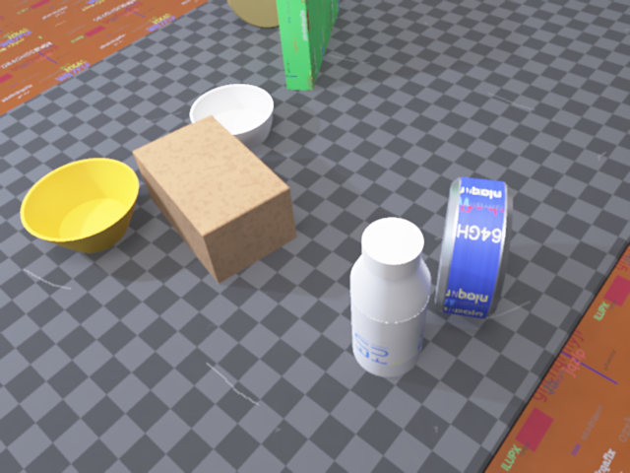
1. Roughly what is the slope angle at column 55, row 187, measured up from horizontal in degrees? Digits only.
64
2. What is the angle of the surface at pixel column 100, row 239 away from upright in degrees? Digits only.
27
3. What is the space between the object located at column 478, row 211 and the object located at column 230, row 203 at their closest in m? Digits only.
0.106
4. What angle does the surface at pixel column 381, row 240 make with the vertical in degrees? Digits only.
90
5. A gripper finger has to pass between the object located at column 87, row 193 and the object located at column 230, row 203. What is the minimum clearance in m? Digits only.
0.006
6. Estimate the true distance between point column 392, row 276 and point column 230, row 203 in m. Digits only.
0.143
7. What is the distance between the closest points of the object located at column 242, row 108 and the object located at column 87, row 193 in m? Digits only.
0.073
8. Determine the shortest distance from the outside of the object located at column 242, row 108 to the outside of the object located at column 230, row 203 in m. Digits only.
0.008
